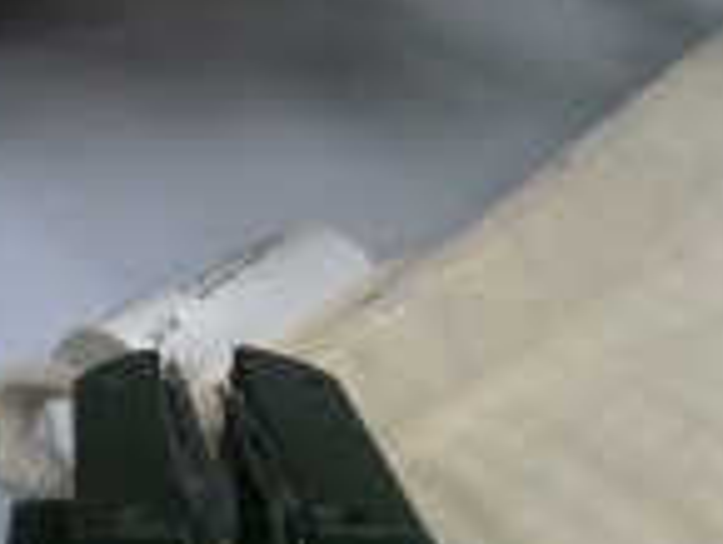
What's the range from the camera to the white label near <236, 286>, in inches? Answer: roughly 4.2 inches
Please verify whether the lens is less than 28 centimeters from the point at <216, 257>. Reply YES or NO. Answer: YES
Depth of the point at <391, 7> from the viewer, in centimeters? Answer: roughly 17.4 centimeters
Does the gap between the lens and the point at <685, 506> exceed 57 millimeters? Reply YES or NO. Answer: YES
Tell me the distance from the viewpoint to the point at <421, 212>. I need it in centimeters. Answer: roughly 15.2 centimeters
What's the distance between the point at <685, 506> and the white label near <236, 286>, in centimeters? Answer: roughly 4.5 centimeters
